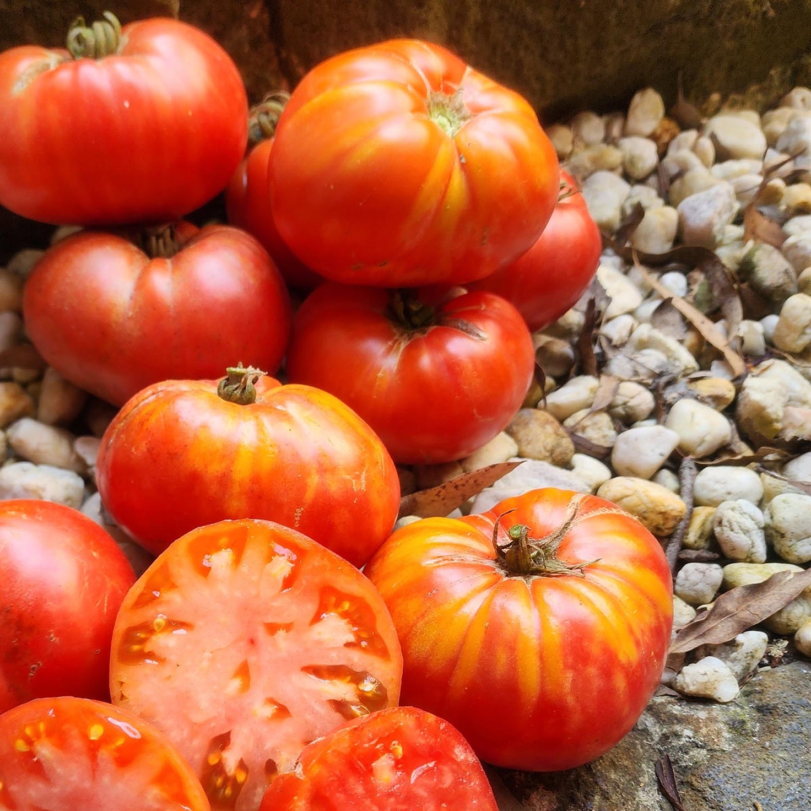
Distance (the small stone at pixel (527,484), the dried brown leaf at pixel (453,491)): 3 cm
